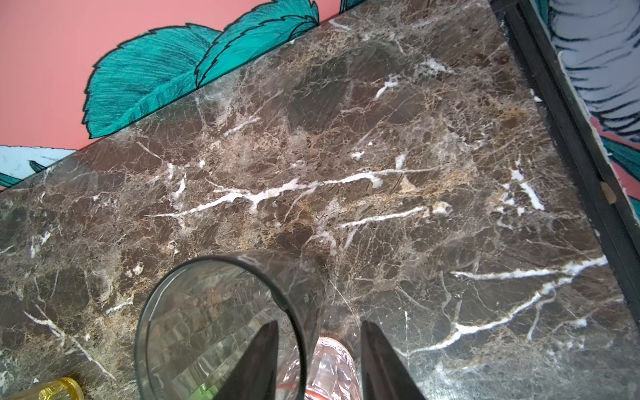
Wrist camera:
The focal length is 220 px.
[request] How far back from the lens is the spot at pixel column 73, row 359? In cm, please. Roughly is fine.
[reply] 29 centimeters.
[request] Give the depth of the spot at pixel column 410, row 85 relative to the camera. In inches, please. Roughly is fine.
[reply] 9 inches.
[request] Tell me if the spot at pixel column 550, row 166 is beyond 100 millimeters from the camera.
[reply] Yes.
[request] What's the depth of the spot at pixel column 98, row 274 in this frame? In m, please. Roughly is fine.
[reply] 0.29 meters.
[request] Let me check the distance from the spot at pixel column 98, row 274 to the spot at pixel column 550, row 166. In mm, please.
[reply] 504 millimeters.
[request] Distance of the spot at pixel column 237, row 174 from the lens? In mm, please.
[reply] 256 millimeters.
